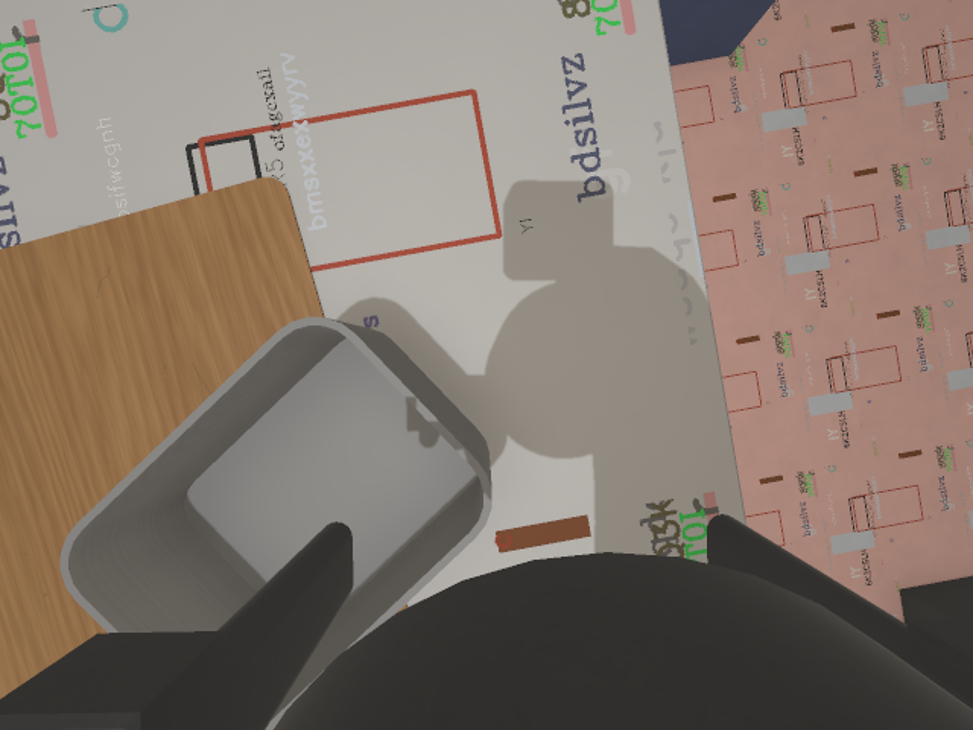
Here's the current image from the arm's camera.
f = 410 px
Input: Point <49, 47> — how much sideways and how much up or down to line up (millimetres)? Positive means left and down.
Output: (248, -226)
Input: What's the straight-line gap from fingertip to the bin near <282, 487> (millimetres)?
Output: 161
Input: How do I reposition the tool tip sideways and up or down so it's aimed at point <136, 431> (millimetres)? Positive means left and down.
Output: (205, -20)
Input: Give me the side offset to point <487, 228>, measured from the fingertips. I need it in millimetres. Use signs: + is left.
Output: 13
